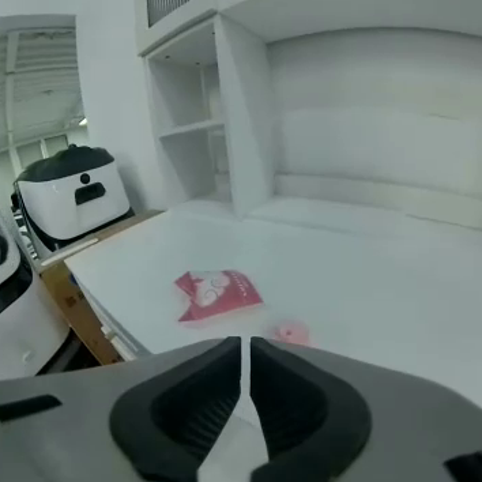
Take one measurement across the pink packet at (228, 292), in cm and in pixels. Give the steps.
True size ≈ 8.6 cm
Opposite edges: (190, 297), (256, 290)
Size in pixels = sqrt((256 - 190)^2 + (297 - 290)^2) = 66 px
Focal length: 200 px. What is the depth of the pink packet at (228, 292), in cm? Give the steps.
Distance = focal length * true size / size in pixels = 200 * 8.6 / 66 = 26.1 cm
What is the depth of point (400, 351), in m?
0.177
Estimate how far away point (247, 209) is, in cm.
55.9
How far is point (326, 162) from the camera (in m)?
0.581
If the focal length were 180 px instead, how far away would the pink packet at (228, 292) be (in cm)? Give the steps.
Distance = focal length * true size / size in pixels = 180 * 8.6 / 66 = 23.5 cm
